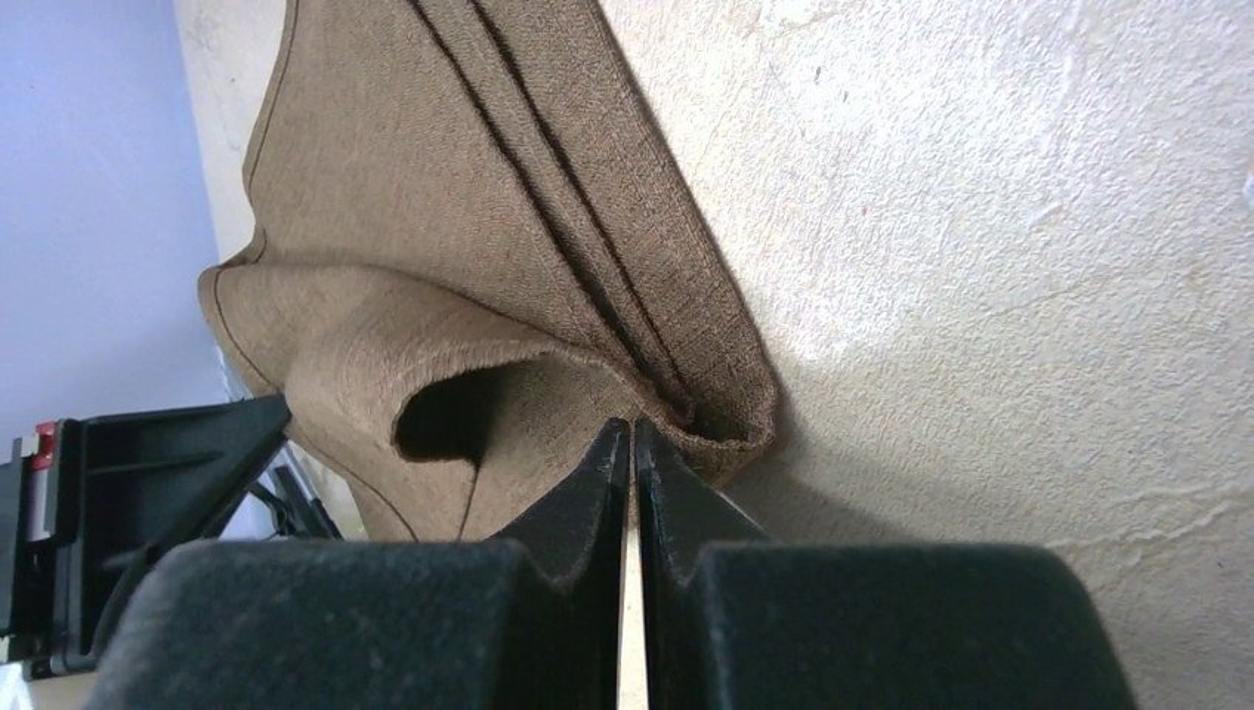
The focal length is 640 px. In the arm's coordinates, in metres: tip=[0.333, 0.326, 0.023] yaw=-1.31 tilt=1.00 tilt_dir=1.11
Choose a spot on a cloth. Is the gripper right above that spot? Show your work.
Cloth: at (476, 299)
Where the gripper would land: (648, 425)
Gap right in the image ≈ -0.071 m
Gap up in the image ≈ 0.020 m
Image right, in the arm's axes = (cos(yaw), sin(yaw)) = (cos(-1.31), sin(-1.31)) = (0.258, -0.966)
Image up, in the arm's axes = (-sin(yaw), cos(yaw)) = (0.966, 0.258)
Move = gap right * image right + gap up * image up = -0.071 * (0.258, -0.966) + 0.020 * (0.966, 0.258) = (0.001, 0.074) m
New position = tip + move = (0.333, 0.326) + (0.001, 0.074) = (0.334, 0.400) m
Length of the move = sqrt(0.001^2 + 0.074^2) = 0.074 m
Lined up (within 0.02 m)? 0.074 >= 0.02, so no
